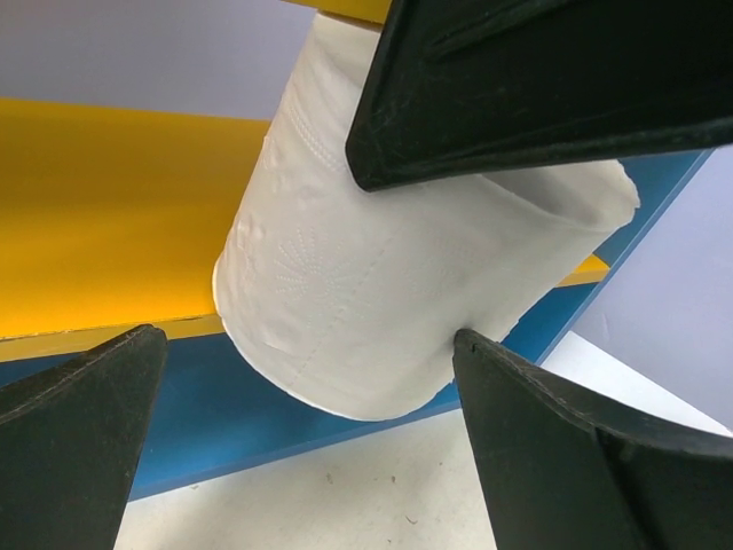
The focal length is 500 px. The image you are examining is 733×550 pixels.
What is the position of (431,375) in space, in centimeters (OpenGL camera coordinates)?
(2.0, -3.2, -16.1)

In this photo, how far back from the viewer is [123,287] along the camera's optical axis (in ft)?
0.637

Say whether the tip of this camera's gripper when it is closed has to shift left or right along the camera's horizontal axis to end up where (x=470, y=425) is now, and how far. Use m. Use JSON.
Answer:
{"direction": "right", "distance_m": 0.046}

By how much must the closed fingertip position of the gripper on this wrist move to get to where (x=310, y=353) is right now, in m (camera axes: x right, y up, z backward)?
(0.001, -0.006, -0.005)

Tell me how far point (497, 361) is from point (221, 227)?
17.5 centimetres

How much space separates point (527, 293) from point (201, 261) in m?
0.147

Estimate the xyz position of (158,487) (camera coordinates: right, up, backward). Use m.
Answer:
(-0.118, -0.121, -0.270)

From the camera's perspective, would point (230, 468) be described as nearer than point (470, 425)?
No

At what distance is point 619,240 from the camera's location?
0.368 meters

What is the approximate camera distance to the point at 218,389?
1.079ft

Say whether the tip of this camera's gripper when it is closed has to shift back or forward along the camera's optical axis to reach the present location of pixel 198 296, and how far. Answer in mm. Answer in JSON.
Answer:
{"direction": "forward", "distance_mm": 57}

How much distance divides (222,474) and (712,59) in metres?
0.303

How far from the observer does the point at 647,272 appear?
1.804 ft

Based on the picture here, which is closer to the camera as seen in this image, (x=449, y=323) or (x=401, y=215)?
(x=401, y=215)

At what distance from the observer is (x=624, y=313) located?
574 millimetres

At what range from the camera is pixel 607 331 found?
1.931 ft

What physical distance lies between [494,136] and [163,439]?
273 mm

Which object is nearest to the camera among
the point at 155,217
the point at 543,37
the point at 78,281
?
the point at 543,37

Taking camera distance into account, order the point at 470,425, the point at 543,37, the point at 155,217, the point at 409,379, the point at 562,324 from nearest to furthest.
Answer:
the point at 543,37 < the point at 470,425 < the point at 409,379 < the point at 155,217 < the point at 562,324

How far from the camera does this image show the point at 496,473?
115 mm

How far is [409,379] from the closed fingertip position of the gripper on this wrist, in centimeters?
3.6

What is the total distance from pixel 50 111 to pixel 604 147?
0.314 metres

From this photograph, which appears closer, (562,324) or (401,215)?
(401,215)

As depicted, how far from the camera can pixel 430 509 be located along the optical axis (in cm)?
32.9

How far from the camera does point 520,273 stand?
127 millimetres

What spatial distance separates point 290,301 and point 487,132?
0.259 ft

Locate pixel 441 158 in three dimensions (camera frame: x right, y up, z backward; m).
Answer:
(0.015, 0.023, -0.101)
